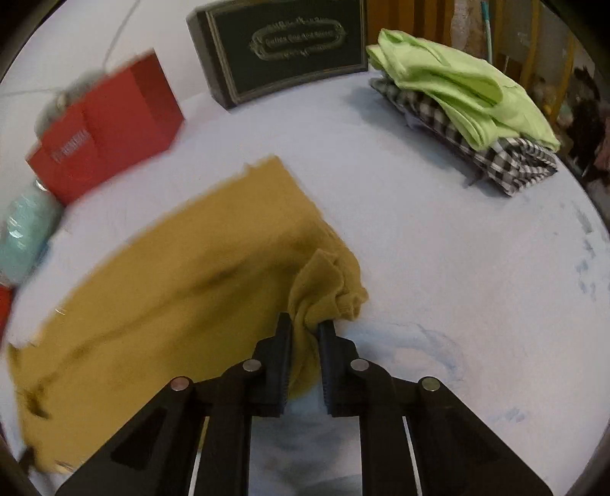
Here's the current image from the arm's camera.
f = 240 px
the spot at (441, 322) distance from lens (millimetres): 126
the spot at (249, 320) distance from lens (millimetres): 135
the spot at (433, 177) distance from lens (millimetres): 183
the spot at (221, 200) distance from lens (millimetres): 187
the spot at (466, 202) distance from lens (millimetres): 166
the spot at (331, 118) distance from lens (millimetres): 243
